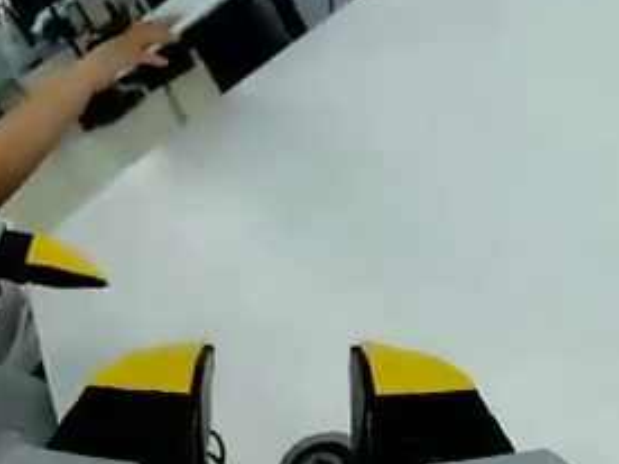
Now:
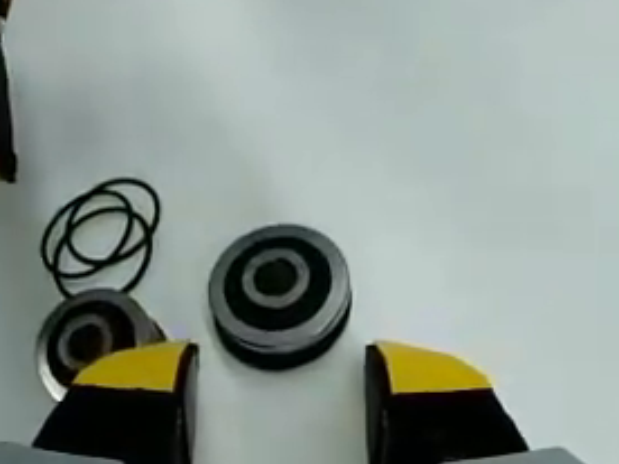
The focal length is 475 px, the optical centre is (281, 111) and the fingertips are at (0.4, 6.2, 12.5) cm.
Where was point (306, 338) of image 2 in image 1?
out of view
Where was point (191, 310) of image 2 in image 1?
out of view
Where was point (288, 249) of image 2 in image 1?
[326, 452]
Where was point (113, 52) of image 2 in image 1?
[141, 310]
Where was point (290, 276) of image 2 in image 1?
out of view
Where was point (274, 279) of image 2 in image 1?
out of view
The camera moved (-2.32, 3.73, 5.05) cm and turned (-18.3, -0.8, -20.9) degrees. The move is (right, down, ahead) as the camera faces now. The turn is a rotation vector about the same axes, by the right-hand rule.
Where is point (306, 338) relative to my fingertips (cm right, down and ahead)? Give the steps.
In image 1: out of view, so can't triangulate
Depth ≈ 11.8 cm
Right of the camera ≈ 0.7 cm
Down from the camera ≈ 6.2 cm
From the fingertips = (right, down, depth) − fingertips = (0.7, 6.2, 11.8) − (0.4, 6.2, 12.5) = (0.3, 0.0, -0.7) cm
Would the fingertips close on that exact spot? yes
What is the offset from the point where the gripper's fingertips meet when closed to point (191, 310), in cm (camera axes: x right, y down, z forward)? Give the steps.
In image 1: out of view, so can't triangulate
Depth ≈ 14.6 cm
Right of the camera ≈ -3.0 cm
Down from the camera ≈ 6.6 cm
From the fingertips = (right, down, depth) − fingertips = (-3.0, 6.6, 14.6) − (0.4, 6.2, 12.5) = (-3.4, 0.4, 2.1) cm
Would the fingertips close on that exact spot? no
